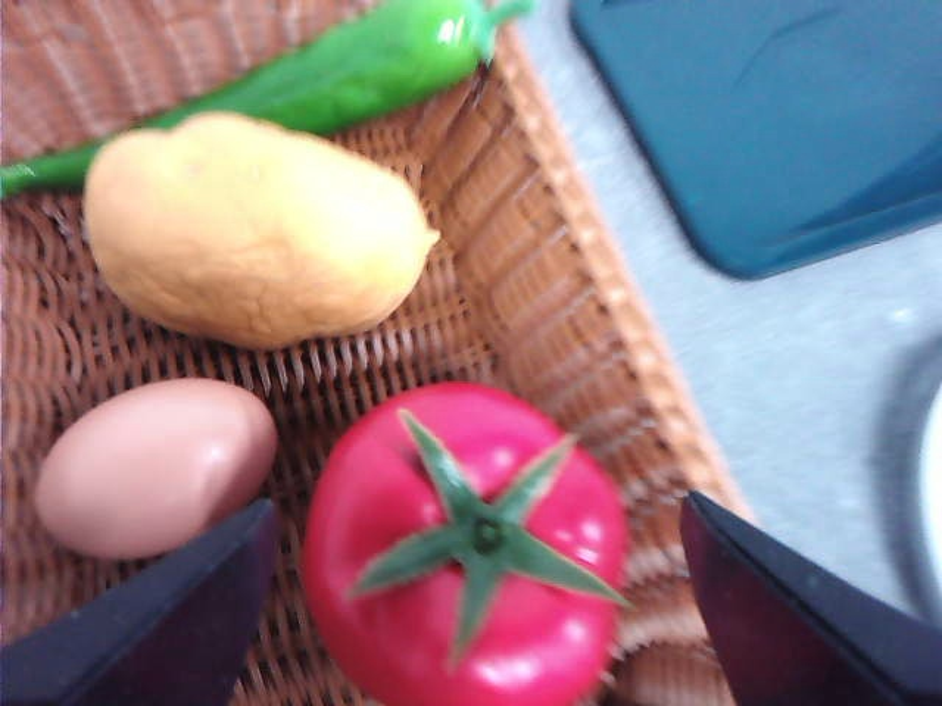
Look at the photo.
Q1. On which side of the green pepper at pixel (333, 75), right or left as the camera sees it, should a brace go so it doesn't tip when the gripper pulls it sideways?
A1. Right.

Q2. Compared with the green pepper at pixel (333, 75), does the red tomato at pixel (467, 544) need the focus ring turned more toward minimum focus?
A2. Yes.

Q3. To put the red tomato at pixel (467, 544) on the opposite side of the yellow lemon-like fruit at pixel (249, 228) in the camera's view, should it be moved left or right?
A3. Left.

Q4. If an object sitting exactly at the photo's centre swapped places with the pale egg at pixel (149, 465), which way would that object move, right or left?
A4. Left.

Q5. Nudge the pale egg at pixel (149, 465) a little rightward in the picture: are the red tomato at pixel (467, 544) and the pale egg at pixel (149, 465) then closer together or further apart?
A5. Closer together.

